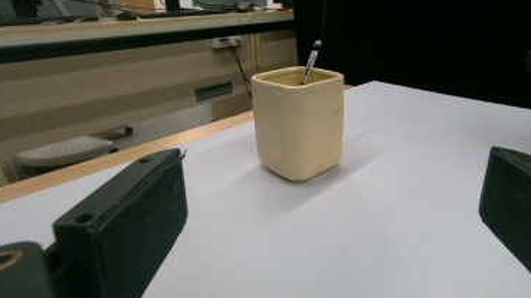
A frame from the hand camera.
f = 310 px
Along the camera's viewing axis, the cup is 12.1 inches out.
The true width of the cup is 3.8 inches.
